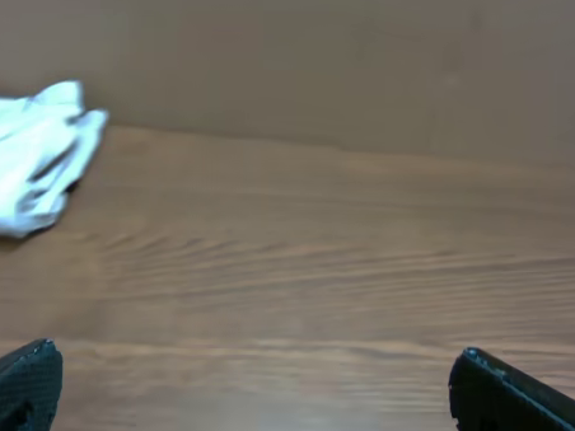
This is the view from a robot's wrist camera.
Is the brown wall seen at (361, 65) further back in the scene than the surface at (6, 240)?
yes
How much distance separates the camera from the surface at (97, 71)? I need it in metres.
0.528 m
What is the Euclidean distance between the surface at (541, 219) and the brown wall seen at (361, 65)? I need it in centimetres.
31.0 cm
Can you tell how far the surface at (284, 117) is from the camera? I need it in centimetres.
60.4 cm
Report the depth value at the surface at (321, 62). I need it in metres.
0.568 m
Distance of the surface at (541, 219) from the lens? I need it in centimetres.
55.4 cm
